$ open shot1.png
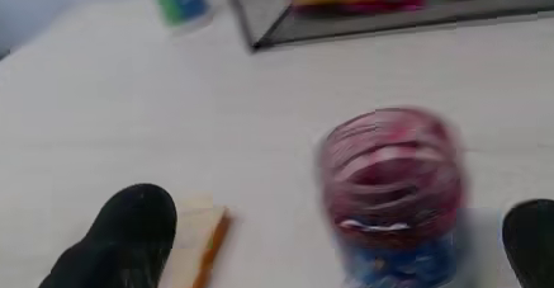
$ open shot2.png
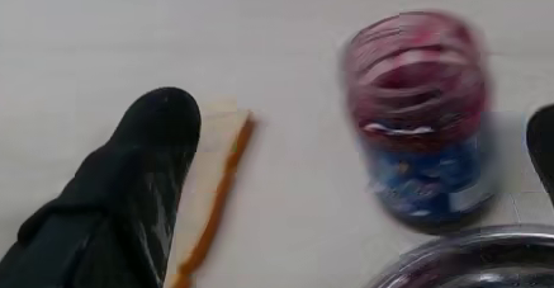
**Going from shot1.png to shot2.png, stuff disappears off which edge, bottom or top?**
top

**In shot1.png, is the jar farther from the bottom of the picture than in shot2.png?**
no

